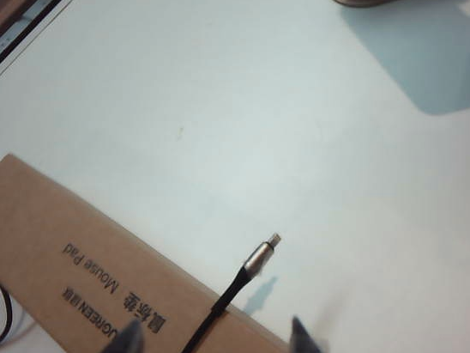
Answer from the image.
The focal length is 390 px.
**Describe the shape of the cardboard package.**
Long and rectangular

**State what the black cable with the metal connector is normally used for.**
It is normally used to charge devices or transfer data between them.

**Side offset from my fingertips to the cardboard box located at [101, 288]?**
left 7.9 cm

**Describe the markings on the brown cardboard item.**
It has dark printed text in English and Chinese, including the words "Mouse Pad".

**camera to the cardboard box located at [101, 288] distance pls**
22.4 cm

